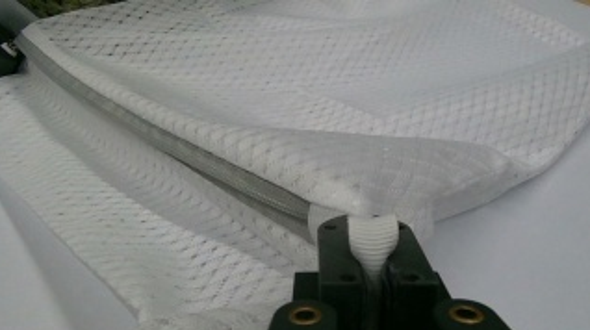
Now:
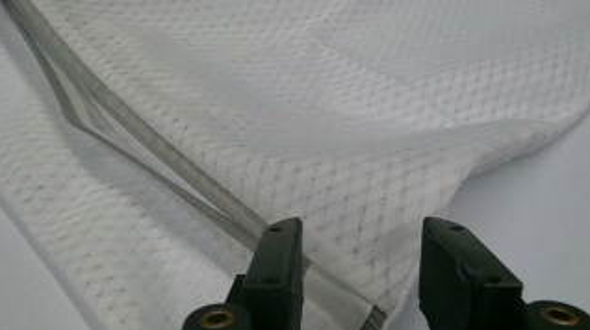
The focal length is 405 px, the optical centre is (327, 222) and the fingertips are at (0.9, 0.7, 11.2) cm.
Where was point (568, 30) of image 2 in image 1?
[542, 69]
